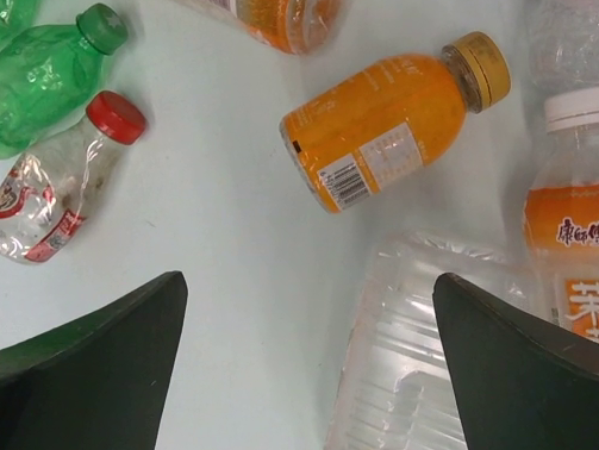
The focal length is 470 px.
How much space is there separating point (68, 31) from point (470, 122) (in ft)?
0.93

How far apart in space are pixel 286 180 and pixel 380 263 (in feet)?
0.38

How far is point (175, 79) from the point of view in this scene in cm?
34.9

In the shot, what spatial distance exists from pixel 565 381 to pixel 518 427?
0.89 inches

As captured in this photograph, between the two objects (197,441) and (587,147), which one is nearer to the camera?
(587,147)

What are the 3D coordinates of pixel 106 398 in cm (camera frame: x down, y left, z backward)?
(3.5, 3.9, -9.5)

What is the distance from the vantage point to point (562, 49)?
206 mm

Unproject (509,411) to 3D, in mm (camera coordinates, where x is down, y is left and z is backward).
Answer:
(38, -43, -93)

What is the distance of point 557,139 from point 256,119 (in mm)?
190

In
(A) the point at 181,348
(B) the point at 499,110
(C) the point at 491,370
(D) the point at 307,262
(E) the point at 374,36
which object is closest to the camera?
(C) the point at 491,370

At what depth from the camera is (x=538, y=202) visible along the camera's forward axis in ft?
0.72

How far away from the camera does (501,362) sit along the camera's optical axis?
0.315 ft

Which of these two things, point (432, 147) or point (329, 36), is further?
point (329, 36)

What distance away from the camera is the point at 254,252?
338 mm

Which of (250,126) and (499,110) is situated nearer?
(499,110)

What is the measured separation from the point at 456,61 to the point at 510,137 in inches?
2.38

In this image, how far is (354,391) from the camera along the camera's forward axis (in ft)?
0.78

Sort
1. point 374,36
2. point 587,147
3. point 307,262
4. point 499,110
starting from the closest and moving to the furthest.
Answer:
point 587,147
point 499,110
point 374,36
point 307,262

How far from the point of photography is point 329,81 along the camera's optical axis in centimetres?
30.5

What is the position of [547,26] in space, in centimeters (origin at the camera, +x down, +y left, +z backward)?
(-9.3, -11.6, -21.3)

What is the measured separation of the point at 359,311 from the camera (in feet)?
0.78

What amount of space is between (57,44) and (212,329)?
0.23 m

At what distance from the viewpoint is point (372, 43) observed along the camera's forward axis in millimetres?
291
